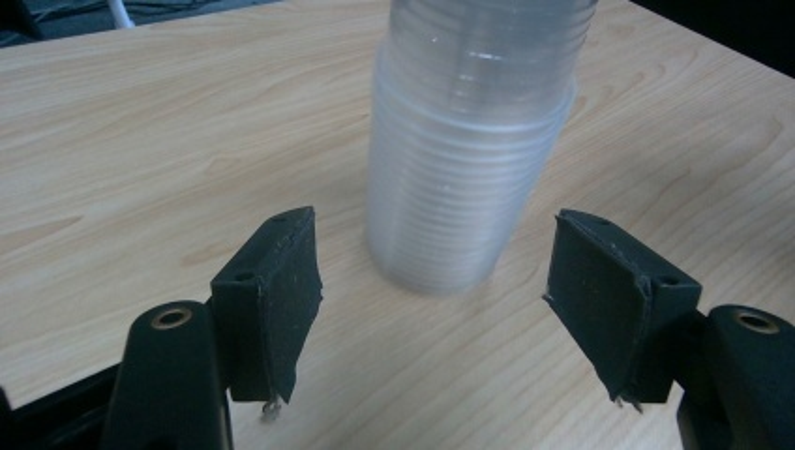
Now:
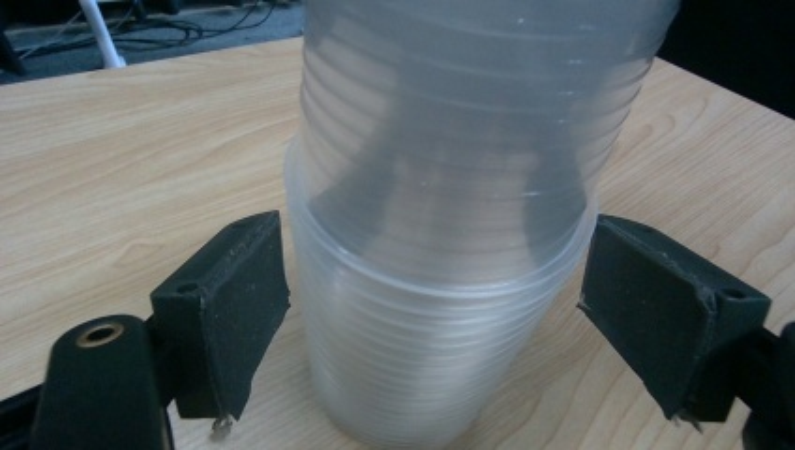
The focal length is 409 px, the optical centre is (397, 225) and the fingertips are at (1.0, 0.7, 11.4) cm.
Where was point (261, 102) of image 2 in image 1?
[301, 50]
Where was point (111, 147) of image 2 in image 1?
[183, 85]
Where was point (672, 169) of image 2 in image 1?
[658, 109]
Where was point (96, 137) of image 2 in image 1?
[168, 78]
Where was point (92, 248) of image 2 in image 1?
[186, 160]
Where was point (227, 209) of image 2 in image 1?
[287, 133]
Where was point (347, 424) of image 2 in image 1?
[396, 277]
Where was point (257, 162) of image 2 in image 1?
[306, 98]
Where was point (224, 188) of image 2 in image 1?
[281, 118]
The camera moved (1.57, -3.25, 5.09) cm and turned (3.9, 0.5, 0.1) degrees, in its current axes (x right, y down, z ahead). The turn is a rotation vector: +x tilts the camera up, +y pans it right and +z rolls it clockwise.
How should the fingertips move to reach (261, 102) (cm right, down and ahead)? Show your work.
In image 1: (301, 50)
Lens distortion: small
With the camera's turn undone = (301, 50) rotated by (-3.9, -0.5, -0.1) degrees = (300, 82)
Parallax in x = 300 - 261 = 39 px
Pixels from centre = 300 - 397 = -97 px
Depth = (focal length * move right - pixels from centre * move ahead) / parallax = (409 * 1.57 - (-97) * 5.09) / 39 = (642.13 - (-493.73)) / 39 = 1135.86 / 39 = 29.1 cm
Right of the camera = (x - centre x) * depth / focal length = (261 - 397) * 29.1 / 409 = -9.7 cm
Down from the camera = (y - centre y) * depth / focal length = (102 - 225) * 29.1 / 409 = -8.8 cm
From the fingertips = (right, down, depth) - fingertips = (-9.7, -8.8, 29.1) - (1.0, 0.7, 11.4) = (-10.7, -9.5, 17.7) cm
Between the fingers? no
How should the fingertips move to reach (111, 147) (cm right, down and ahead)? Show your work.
In image 1: (183, 85)
Lens distortion: small
With the camera's turn undone = (183, 85) rotated by (-3.9, -0.5, -0.1) degrees = (183, 115)
Parallax in x = 183 - 111 = 72 px
Pixels from centre = 183 - 397 = -214 px
Depth = (focal length * move right - pixels from centre * move ahead) / parallax = (409 * 1.57 - (-214) * 5.09) / 72 = (642.13 - (-1089.26)) / 72 = 1731.39 / 72 = 24.0 cm
Right of the camera: about -17.0 cm
Down from the camera: about -4.7 cm
From the fingertips = (right, down, depth) - fingertips = (-17.0, -4.7, 24.0) - (1.0, 0.7, 11.4) = (-18.0, -5.4, 12.6) cm
Between the fingers? no
